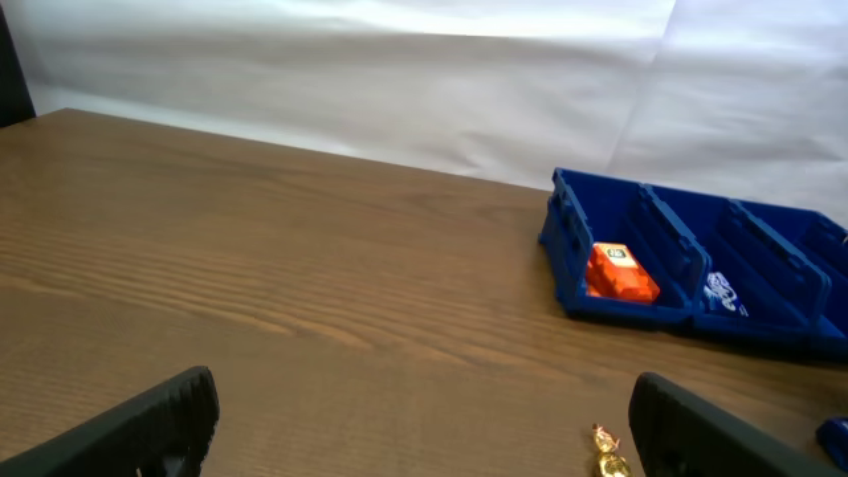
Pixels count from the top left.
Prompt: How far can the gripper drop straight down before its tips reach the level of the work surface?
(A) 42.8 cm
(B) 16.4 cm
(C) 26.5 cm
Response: (B) 16.4 cm

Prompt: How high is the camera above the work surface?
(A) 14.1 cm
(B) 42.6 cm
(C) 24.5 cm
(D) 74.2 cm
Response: (C) 24.5 cm

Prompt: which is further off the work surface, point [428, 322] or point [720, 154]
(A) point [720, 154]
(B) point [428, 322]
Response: (A) point [720, 154]

